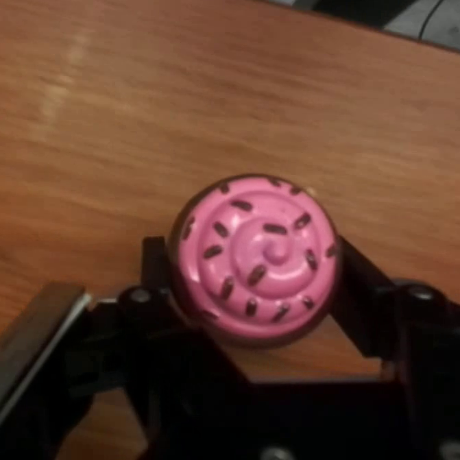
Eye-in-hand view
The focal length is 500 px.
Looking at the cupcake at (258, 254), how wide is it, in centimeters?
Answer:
~5cm
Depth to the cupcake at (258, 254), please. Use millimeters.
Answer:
~128mm
